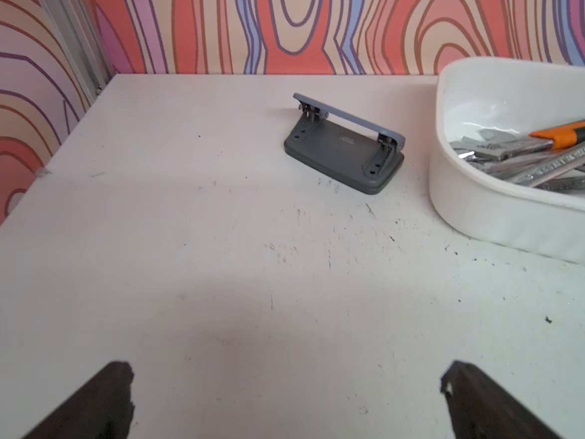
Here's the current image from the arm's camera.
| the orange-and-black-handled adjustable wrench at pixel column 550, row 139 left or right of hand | right |
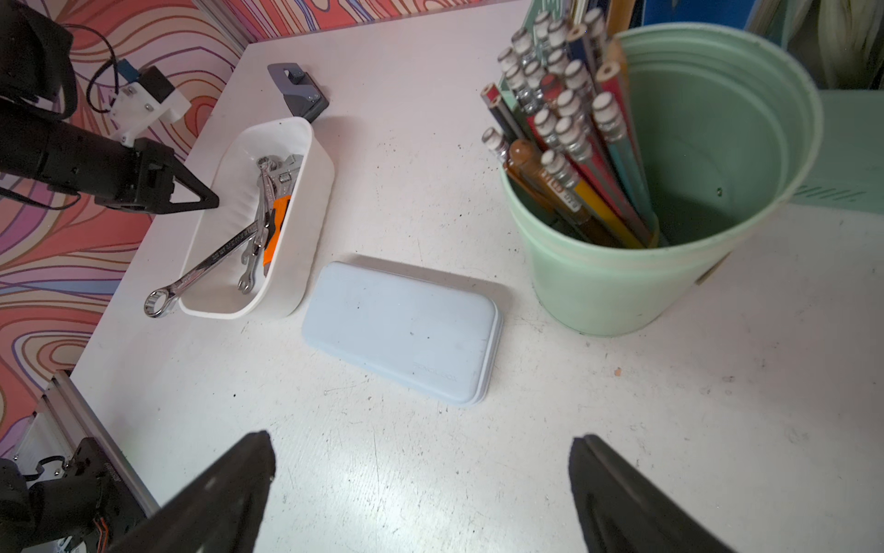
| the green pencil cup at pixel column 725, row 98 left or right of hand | right |
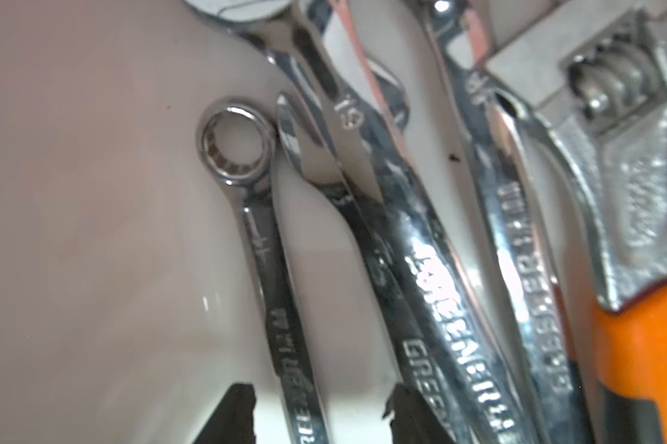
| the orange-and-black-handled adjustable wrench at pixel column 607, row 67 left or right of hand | right |
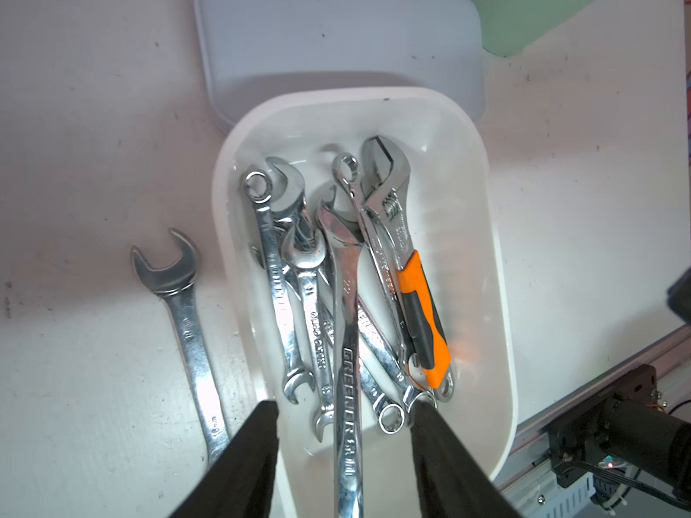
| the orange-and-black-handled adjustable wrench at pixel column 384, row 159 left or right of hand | right |
